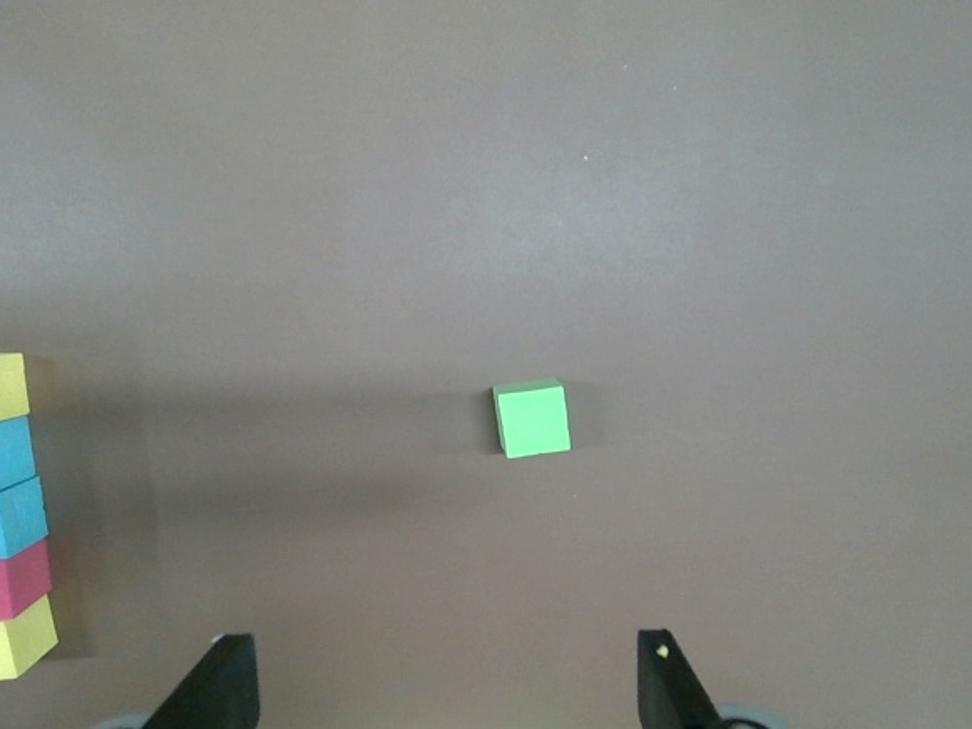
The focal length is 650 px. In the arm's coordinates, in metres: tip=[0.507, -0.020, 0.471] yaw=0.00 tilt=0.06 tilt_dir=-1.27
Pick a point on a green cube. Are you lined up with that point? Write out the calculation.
Green cube: at (531, 408)
Spot straight below the gripper: (468, 383)
Error right in the image ~ 0.055 m
Error up in the image ~ -0.016 m
Image right, in the arm's axes = (cos(yaw), sin(yaw)) = (cos(0.00), sin(0.00)) = (1.000, 0.000)
Image up, in the arm's axes = (-sin(yaw), cos(yaw)) = (0.000, 1.000)
Move = error right * image right + error up * image up = 0.055 * (1.000, 0.000) + (-0.016) * (0.000, 1.000) = (0.055, -0.016) m
New position = tip + move = (0.507, -0.020) + (0.055, -0.016) = (0.562, -0.036) m
Length of the move = sqrt(0.055**2 + (-0.016)**2) = 0.057 m
Lined up (within 0.02 m)? 0.057 >= 0.02, so no
